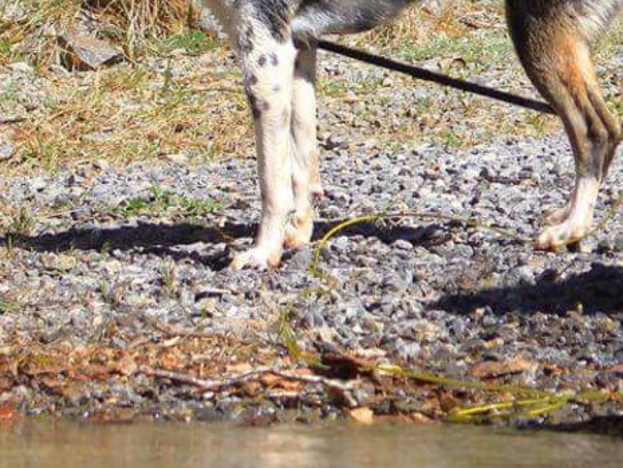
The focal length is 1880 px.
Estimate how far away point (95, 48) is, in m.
9.922
